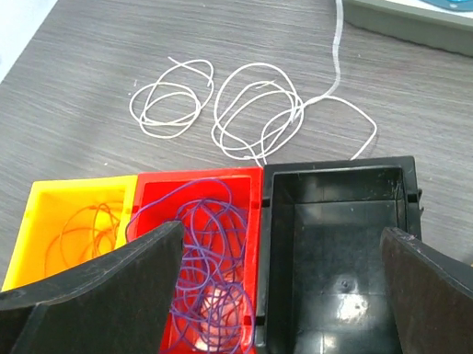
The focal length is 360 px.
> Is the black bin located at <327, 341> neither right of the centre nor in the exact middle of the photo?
no
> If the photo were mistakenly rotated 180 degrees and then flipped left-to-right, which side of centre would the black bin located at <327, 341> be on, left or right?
right
